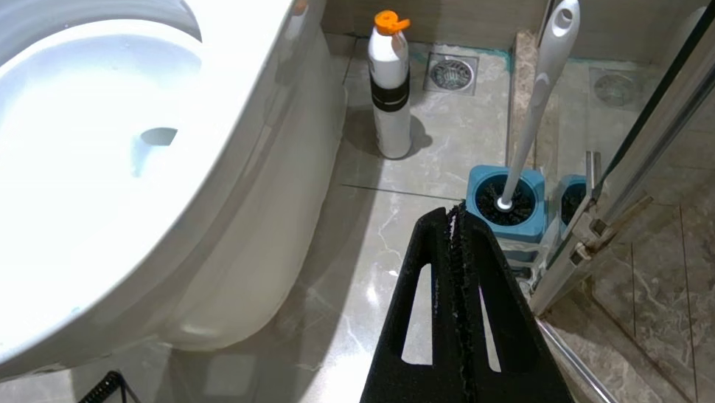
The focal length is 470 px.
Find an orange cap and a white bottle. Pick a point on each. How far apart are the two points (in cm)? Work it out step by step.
Orange cap: at (389, 24), depth: about 59.9 cm
White bottle: at (389, 69), depth: about 64.5 cm
Difference across the image: about 3.9 cm
Depth difference = 64.5 - 59.9 = 4.6 cm
Total distance = sqrt(difference across the image^2 + depth difference^2) = sqrt(3.9^2 + 4.6^2) = 6.0 cm
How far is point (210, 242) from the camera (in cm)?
43.1
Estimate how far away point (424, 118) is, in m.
0.867
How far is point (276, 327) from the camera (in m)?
0.719
